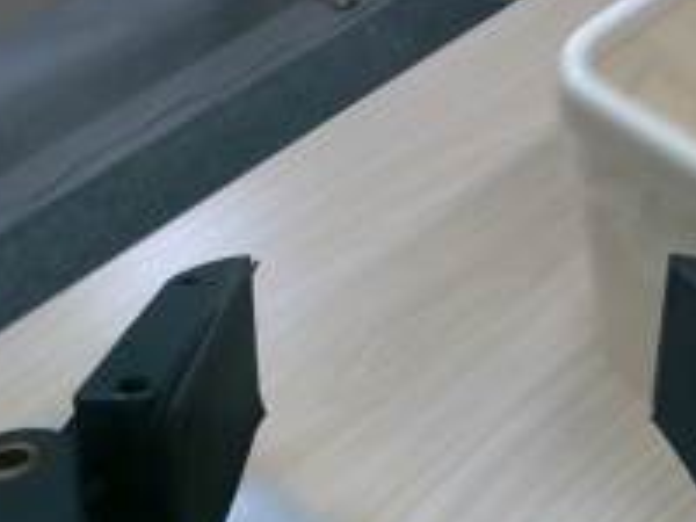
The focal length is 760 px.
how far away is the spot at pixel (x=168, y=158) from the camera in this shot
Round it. In camera coordinates, the spot at pixel (x=168, y=158) has a depth of 1.58 m.
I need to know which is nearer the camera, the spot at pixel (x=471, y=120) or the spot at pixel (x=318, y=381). Between the spot at pixel (x=471, y=120) and the spot at pixel (x=318, y=381), the one that comes first in depth is the spot at pixel (x=318, y=381).
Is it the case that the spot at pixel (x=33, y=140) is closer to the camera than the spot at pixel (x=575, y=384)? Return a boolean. False
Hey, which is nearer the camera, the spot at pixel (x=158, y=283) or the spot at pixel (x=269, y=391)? Looking at the spot at pixel (x=158, y=283) and the spot at pixel (x=269, y=391), the camera sits closer to the spot at pixel (x=269, y=391).
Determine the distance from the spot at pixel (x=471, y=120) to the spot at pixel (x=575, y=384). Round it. Measured point to point, the spot at pixel (x=471, y=120) and the spot at pixel (x=575, y=384) are 0.19 m apart.
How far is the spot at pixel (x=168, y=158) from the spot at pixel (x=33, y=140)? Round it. The straight-line distance between the spot at pixel (x=168, y=158) and the spot at pixel (x=33, y=140) is 0.40 m.
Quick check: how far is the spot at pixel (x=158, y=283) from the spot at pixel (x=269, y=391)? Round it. The actual distance between the spot at pixel (x=158, y=283) and the spot at pixel (x=269, y=391) is close to 0.11 m.
